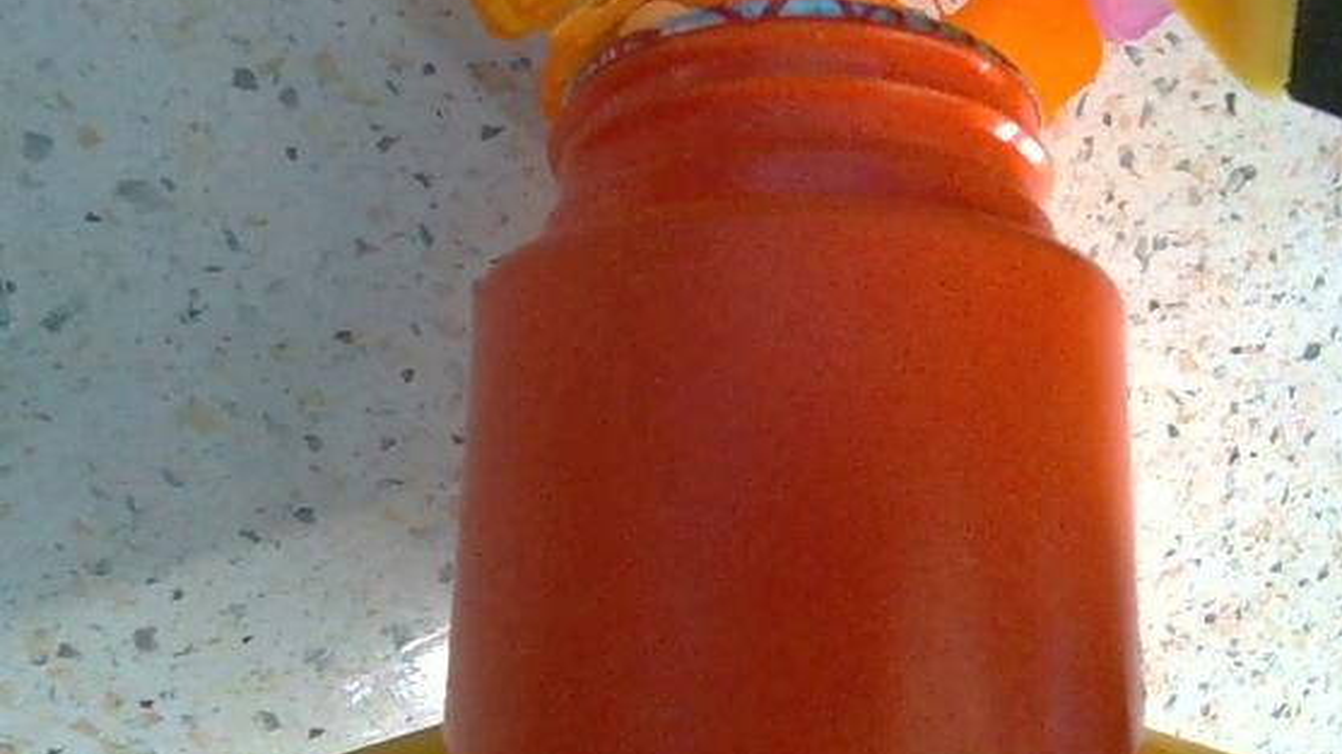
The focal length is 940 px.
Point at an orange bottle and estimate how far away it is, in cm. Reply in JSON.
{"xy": [796, 711], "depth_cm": 5.2}
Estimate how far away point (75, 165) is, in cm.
10.0
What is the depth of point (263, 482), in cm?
11.4
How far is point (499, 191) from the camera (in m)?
0.114
